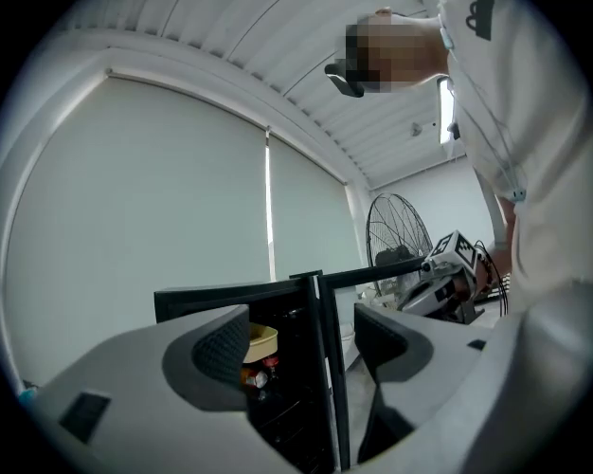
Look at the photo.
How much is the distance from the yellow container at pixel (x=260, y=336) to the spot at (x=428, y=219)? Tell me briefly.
Approximately 3.29 m.
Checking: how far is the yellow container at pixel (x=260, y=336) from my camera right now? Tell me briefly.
About 0.35 m from the camera.
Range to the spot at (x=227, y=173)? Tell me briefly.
Roughly 0.99 m.
